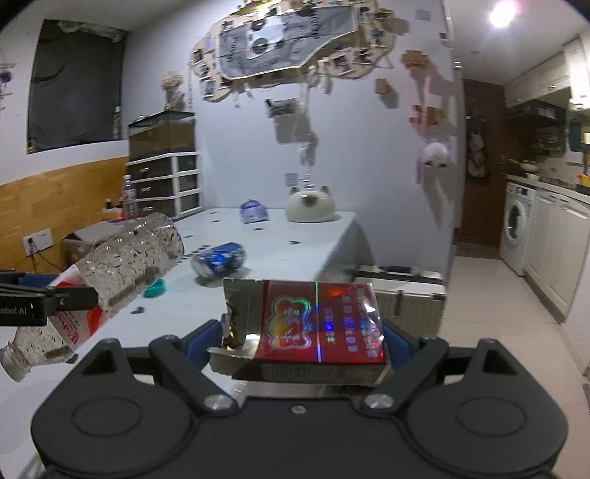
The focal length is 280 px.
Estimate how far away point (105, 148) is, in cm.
116.2
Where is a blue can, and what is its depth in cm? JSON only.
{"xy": [220, 260], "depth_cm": 51.1}
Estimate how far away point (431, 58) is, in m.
0.746
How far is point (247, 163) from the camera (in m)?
1.150
